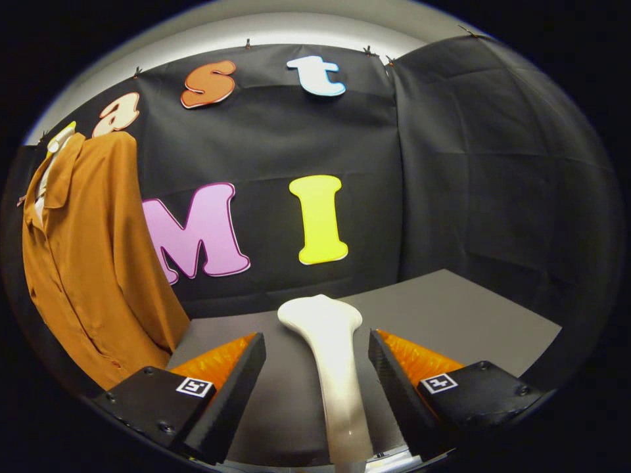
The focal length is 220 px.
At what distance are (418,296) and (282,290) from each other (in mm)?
516

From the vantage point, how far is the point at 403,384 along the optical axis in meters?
0.07

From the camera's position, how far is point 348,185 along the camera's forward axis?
2.496ft

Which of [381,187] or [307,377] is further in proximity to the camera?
[381,187]

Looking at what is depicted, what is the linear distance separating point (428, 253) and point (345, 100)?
0.80 m

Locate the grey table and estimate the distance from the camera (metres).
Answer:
(470,315), 0.254 metres

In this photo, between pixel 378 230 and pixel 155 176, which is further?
pixel 378 230

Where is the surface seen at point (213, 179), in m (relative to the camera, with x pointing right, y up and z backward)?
(-0.320, 0.207, -0.602)

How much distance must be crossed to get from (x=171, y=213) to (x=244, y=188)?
256mm

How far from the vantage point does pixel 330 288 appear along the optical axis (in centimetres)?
81.4

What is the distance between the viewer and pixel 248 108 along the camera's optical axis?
0.59 metres

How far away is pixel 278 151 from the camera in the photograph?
0.66 m

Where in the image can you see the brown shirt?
(96, 263)

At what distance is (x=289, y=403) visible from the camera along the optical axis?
16.3 centimetres

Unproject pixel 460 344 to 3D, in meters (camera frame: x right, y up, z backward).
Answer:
(0.195, -0.163, -0.204)

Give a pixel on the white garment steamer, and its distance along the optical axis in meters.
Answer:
(332, 367), 0.159 meters

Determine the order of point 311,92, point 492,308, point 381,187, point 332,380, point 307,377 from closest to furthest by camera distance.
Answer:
1. point 332,380
2. point 307,377
3. point 492,308
4. point 311,92
5. point 381,187

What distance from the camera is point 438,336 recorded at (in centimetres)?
23.1

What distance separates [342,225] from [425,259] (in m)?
0.41

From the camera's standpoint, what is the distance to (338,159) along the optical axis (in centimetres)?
72.8
